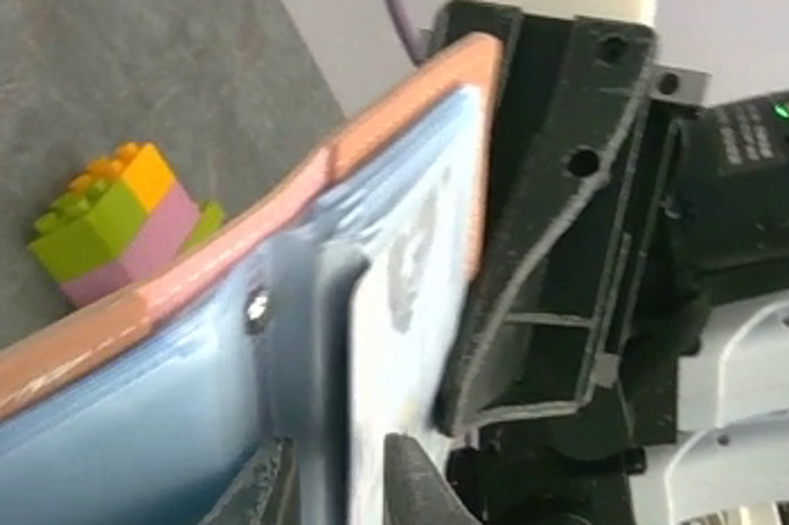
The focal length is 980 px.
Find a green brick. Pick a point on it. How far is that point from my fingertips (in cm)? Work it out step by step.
Where the fingertips would meet: pixel (339, 456), depth ~ 14.9 cm
Green brick: pixel (93, 219), depth ~ 35.6 cm
Forward = object depth - fingertip depth = 35.6 - 14.9 = 20.7 cm
Right of the fingertips ~ -9.3 cm
Down from the fingertips ~ -6.0 cm
Straight-line distance = sqrt(forward**2 + right**2 + down**2) = sqrt(20.7**2 + (-9.3)**2 + (-6.0)**2) = 23.5 cm
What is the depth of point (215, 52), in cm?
54.3
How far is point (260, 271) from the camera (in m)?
0.143
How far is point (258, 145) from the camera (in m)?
0.558
